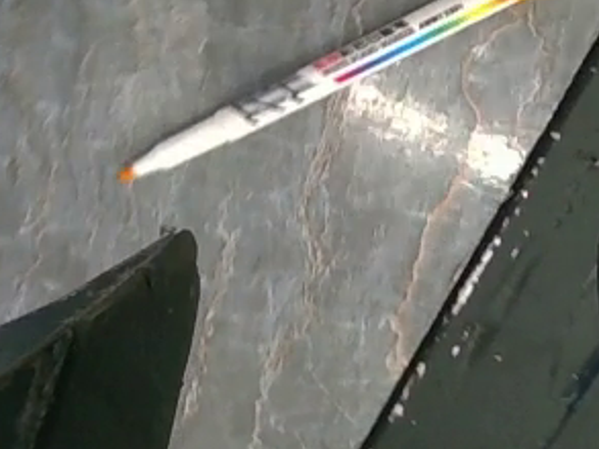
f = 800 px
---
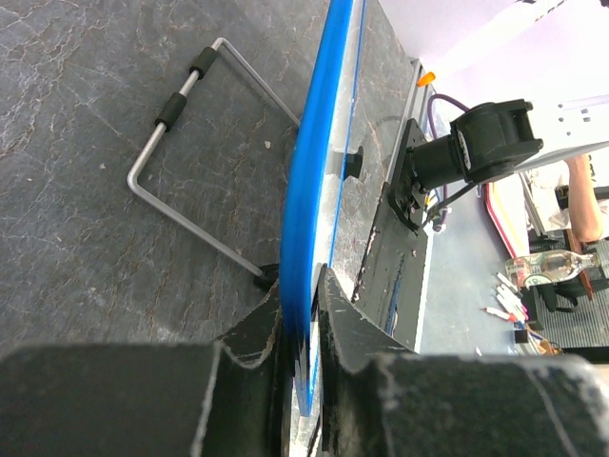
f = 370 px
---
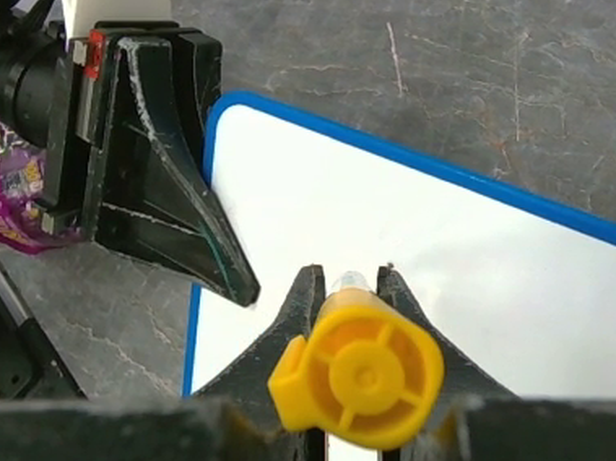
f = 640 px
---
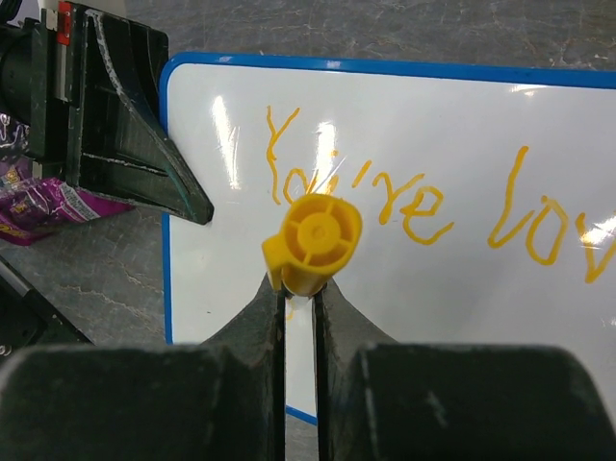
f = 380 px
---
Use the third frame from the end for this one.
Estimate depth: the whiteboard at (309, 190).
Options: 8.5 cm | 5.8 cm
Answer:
8.5 cm
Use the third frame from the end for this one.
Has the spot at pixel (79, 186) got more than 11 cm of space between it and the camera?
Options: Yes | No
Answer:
Yes
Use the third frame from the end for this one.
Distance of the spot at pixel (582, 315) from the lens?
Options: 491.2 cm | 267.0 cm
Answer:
267.0 cm
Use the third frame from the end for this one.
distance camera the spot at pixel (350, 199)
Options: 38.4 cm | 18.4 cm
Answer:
38.4 cm
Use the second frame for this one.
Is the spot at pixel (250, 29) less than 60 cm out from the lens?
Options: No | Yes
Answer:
Yes
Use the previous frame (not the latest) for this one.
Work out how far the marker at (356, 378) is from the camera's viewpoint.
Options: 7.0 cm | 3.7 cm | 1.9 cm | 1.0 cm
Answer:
7.0 cm
